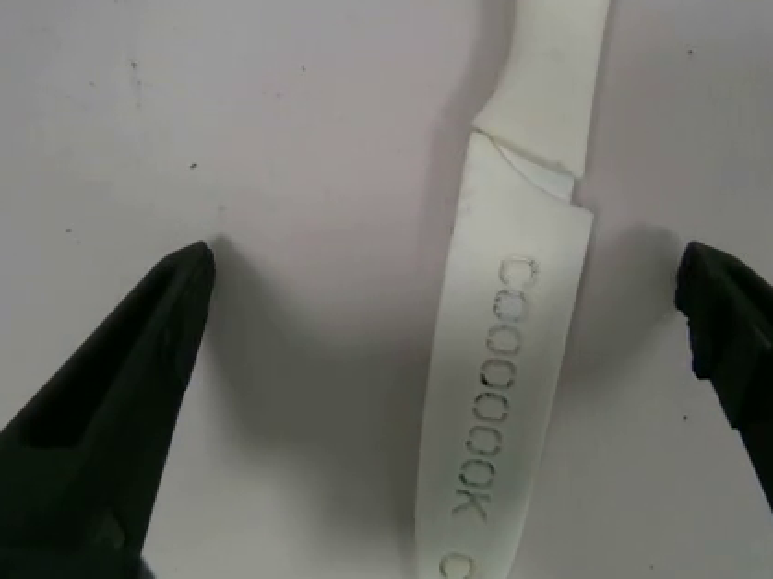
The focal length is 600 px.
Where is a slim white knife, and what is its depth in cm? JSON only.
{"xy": [523, 229], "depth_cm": 11.3}
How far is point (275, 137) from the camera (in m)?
0.12
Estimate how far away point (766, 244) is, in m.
0.12
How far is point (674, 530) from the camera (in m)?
0.13
